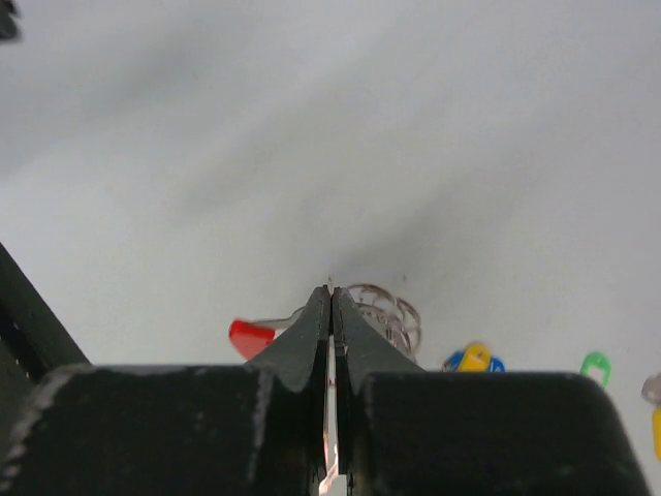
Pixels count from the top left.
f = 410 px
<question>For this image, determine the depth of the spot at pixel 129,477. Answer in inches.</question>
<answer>approximately 1.2 in</answer>
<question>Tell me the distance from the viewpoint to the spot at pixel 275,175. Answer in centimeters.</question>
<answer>approximately 35.2 cm</answer>
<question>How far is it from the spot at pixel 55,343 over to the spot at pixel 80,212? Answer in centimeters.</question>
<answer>approximately 11.1 cm</answer>
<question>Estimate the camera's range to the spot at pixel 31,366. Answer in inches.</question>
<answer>approximately 12.9 in</answer>
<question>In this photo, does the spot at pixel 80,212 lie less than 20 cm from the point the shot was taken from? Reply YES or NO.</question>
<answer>NO</answer>
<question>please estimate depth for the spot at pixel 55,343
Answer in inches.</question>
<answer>approximately 13.0 in</answer>
